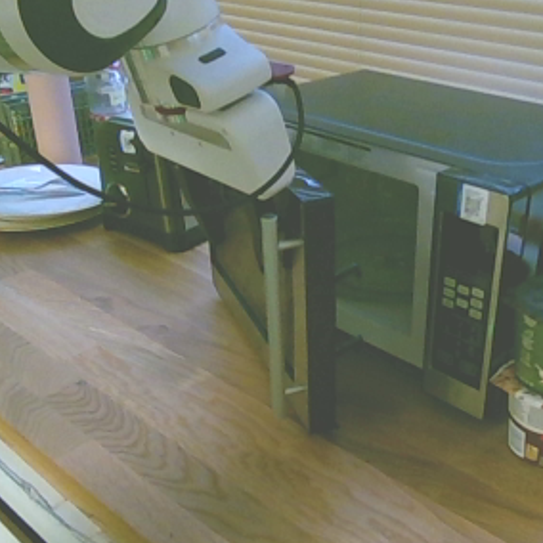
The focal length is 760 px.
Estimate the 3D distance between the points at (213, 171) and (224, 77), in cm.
10.2
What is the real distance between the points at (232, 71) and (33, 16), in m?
0.142
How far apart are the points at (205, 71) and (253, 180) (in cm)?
8.6
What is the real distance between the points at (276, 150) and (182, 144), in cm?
11.3
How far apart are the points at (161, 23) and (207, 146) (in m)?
0.103
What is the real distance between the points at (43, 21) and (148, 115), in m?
0.216
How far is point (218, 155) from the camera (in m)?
0.612
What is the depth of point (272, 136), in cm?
57.7
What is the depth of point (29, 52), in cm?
48.5
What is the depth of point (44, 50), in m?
0.477
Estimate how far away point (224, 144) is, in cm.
59.7
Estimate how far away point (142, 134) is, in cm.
70.7
